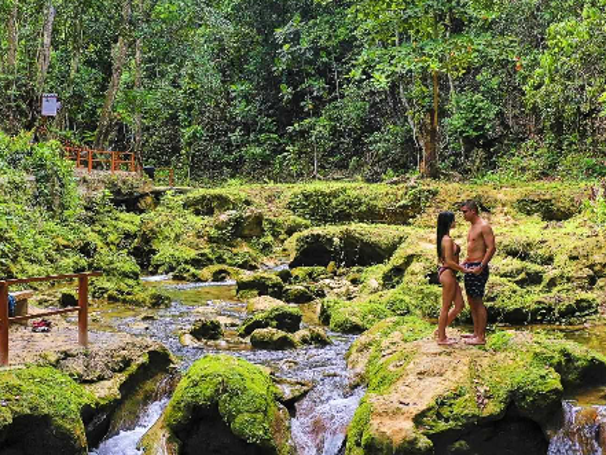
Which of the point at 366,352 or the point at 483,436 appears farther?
the point at 366,352

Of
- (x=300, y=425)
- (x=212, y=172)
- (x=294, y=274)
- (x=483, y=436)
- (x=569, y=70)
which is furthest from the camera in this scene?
(x=212, y=172)

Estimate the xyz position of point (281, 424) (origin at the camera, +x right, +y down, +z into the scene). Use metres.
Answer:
(-0.27, 2.34, 8.62)

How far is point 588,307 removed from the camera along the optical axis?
498 inches

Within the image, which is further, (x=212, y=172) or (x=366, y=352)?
(x=212, y=172)

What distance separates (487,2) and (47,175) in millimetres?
14928

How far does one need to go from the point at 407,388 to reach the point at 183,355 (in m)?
4.56

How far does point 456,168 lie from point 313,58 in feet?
30.5

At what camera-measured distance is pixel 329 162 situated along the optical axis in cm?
3325

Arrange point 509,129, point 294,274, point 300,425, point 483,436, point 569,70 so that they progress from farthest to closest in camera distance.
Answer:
point 509,129
point 569,70
point 294,274
point 300,425
point 483,436

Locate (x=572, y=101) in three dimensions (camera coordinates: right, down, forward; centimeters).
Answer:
(871, -407, 2432)

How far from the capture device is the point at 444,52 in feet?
77.7

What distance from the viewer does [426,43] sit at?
78.2 ft

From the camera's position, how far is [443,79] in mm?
29178

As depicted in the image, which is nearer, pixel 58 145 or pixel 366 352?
pixel 366 352

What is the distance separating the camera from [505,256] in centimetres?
1519

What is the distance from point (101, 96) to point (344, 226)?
18.9 meters

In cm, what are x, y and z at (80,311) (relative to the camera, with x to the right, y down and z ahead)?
(-287, 108, 929)

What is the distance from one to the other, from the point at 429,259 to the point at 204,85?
2092 cm

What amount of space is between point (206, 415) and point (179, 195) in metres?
17.7

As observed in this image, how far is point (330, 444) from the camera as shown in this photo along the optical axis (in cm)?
888

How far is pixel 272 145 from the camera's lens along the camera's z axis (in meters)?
34.6

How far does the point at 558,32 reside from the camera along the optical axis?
17.0 metres
